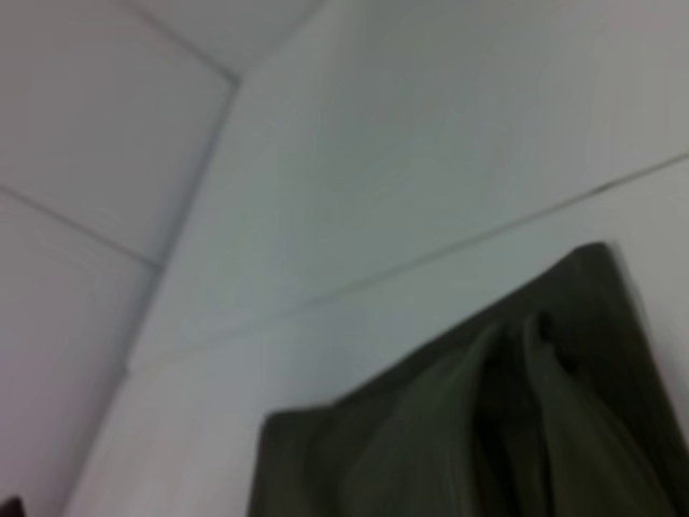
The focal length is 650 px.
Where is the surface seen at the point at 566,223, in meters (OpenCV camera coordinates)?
(0.129, -0.022, 0.391)

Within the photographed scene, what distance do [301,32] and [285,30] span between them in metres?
0.05

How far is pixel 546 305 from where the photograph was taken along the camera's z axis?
0.37 metres

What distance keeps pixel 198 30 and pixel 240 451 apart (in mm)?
757

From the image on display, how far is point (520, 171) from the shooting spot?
0.45 m

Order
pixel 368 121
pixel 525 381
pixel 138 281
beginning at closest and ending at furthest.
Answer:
pixel 525 381 < pixel 368 121 < pixel 138 281

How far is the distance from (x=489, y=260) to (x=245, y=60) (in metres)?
0.80

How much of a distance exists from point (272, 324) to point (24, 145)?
51.5cm

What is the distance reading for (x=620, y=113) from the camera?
0.40 meters

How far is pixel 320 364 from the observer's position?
1.695 ft

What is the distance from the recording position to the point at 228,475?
538 mm

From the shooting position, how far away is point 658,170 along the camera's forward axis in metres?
0.36

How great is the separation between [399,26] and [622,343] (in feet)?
1.72

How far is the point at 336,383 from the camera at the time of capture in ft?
1.60

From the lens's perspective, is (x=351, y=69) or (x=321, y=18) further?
(x=321, y=18)

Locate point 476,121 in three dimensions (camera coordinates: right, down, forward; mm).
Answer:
(100, -111, 521)

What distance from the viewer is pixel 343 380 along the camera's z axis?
0.48 metres

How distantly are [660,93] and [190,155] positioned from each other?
2.625 feet

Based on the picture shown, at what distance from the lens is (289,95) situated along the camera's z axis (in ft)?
2.98

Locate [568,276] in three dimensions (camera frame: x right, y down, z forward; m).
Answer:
(0.122, 0.009, 0.366)

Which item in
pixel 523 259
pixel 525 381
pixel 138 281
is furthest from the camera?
pixel 138 281

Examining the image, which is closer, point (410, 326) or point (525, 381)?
point (525, 381)

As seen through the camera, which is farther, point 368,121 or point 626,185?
point 368,121
